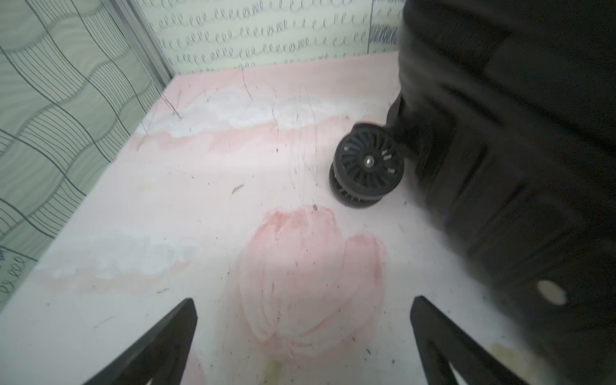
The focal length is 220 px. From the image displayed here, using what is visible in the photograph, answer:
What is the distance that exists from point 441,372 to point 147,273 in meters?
0.204

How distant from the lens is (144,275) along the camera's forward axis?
0.575ft

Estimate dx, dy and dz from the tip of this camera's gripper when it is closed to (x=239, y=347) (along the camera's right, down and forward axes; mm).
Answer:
(-42, 47, 44)

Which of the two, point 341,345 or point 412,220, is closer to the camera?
point 341,345

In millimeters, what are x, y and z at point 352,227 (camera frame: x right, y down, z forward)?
(41, 31, 181)

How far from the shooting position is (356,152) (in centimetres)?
16.2

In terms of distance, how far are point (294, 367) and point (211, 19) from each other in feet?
1.490

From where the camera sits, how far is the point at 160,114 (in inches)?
12.64

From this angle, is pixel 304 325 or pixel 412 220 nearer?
pixel 304 325

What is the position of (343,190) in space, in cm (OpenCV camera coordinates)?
(3.2, 0.2, 17.8)

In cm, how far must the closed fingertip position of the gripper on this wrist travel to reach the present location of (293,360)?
6.2

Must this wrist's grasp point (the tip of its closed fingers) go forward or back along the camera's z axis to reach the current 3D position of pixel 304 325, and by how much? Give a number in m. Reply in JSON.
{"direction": "forward", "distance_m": 0.048}

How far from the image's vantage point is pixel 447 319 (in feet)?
0.253

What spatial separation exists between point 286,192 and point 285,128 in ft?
0.307

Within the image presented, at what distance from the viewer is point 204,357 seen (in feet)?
0.455

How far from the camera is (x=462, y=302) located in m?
0.142

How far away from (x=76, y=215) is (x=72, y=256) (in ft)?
0.169

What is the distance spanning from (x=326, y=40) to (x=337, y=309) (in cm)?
38.9

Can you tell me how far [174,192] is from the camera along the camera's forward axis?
225 millimetres

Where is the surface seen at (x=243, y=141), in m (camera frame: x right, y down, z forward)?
(-0.074, -0.052, 0.261)

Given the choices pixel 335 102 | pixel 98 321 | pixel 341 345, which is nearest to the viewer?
pixel 341 345

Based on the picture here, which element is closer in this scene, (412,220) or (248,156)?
(412,220)

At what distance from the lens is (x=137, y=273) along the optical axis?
0.581 ft

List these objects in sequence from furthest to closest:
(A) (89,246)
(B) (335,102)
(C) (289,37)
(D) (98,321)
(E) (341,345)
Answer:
(C) (289,37)
(B) (335,102)
(A) (89,246)
(D) (98,321)
(E) (341,345)

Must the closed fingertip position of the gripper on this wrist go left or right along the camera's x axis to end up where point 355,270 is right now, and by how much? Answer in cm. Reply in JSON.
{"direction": "right", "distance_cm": 3.8}

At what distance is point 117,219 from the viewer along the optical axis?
0.213 meters

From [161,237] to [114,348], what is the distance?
0.078 metres
